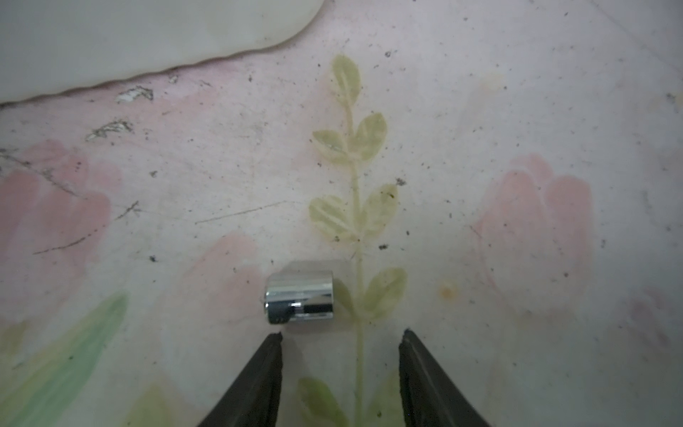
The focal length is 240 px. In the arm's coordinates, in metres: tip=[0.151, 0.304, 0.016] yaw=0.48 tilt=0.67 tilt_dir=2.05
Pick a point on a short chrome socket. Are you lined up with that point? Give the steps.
Short chrome socket: at (299, 297)
Spot straight below the gripper: (339, 342)
Error right in the image ≈ -0.016 m
Error up in the image ≈ 0.017 m
Image right, in the arm's axes = (cos(yaw), sin(yaw)) = (cos(0.48), sin(0.48)) = (0.887, 0.462)
Image up, in the arm's axes = (-sin(yaw), cos(yaw)) = (-0.462, 0.887)
Move = error right · image right + error up · image up = -0.016 · (0.887, 0.462) + 0.017 · (-0.462, 0.887) = (-0.022, 0.008) m
Target = tip + move = (0.151, 0.304) + (-0.022, 0.008) = (0.129, 0.312) m
Length of the move = √((-0.022)² + 0.008²) = 0.023 m
Lined up (within 0.02 m)? 0.023 ≥ 0.02, so no
